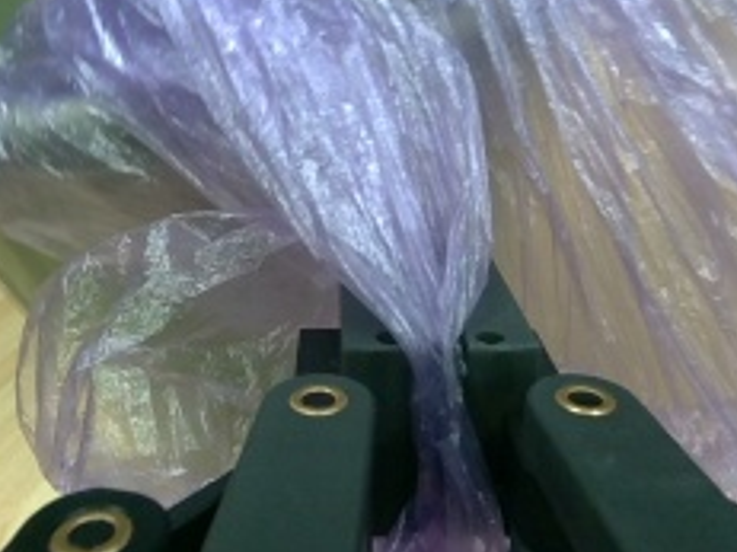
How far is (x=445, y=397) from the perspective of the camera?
89 mm

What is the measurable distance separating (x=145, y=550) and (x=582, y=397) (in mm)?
48

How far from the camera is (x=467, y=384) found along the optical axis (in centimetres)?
8.7

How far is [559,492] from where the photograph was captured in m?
0.069

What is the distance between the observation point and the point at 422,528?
0.091m

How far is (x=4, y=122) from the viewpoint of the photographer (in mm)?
115

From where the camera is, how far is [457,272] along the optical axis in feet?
0.338

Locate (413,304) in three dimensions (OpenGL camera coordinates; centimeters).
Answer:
(0.6, -0.4, -9.8)

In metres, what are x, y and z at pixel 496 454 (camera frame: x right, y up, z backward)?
(0.016, -0.023, -0.088)

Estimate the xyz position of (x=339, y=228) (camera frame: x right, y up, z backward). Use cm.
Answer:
(-0.5, 0.7, -10.8)

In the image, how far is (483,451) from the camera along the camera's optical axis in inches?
3.47

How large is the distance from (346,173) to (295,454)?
0.059 meters

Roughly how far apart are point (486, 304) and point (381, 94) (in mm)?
48

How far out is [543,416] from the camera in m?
0.074

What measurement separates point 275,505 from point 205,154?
0.076m

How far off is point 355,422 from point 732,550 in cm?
3.6

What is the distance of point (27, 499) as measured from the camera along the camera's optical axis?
10.90 inches

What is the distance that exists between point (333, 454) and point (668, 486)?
0.031 m
